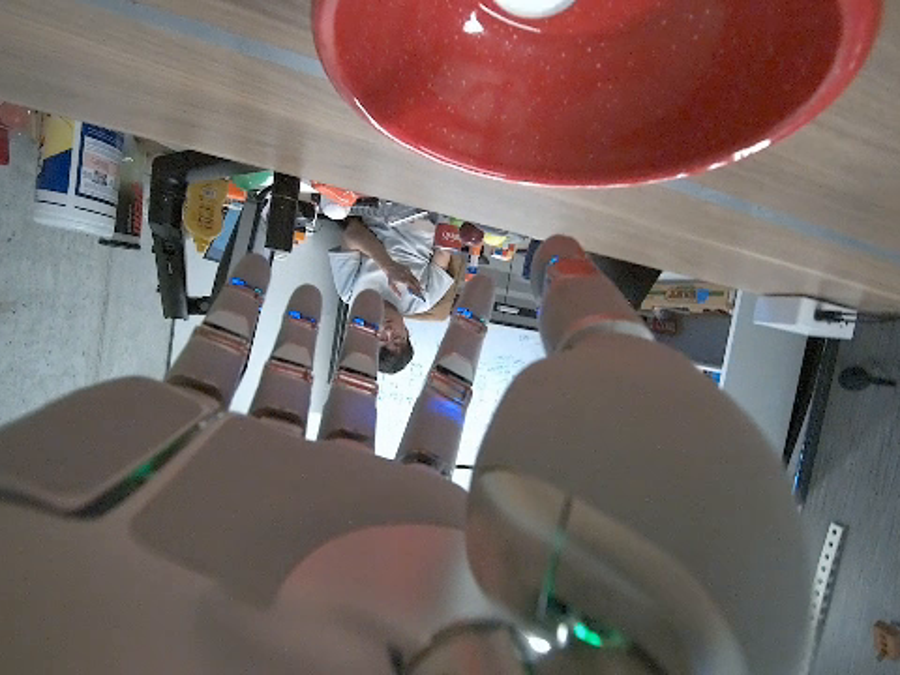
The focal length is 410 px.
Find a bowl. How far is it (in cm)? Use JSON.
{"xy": [544, 92], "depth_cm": 20.3}
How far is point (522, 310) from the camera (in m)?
2.27
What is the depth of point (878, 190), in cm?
28.4
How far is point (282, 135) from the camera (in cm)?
37.4
